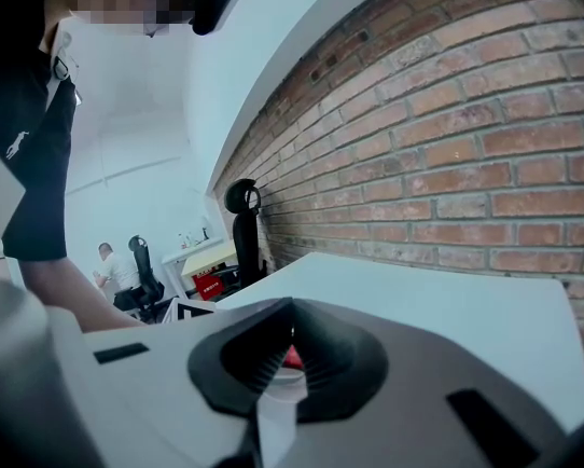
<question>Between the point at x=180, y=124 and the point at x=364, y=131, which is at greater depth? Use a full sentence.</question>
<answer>Between the point at x=180, y=124 and the point at x=364, y=131, the more distant from the lens is the point at x=180, y=124.</answer>
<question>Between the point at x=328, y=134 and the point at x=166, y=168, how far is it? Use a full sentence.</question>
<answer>Between the point at x=166, y=168 and the point at x=328, y=134, the distance is 2500 millimeters.</answer>
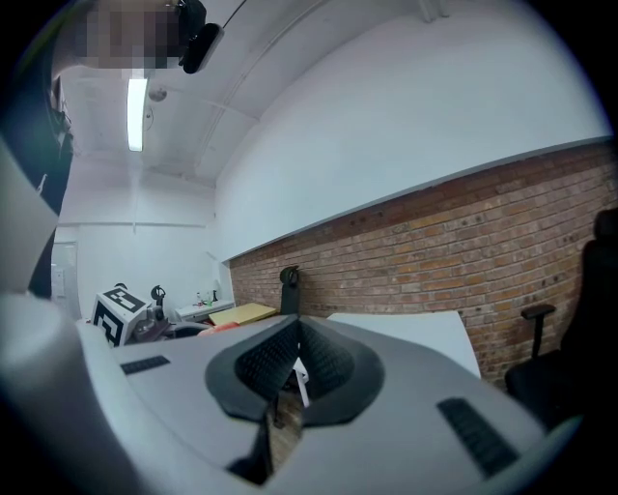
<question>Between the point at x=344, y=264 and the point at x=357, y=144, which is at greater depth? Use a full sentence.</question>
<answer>Between the point at x=344, y=264 and the point at x=357, y=144, the more distant from the lens is the point at x=344, y=264.</answer>
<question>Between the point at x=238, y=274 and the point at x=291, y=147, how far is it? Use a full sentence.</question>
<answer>Between the point at x=291, y=147 and the point at x=238, y=274, the distance is 1871 millimeters.</answer>
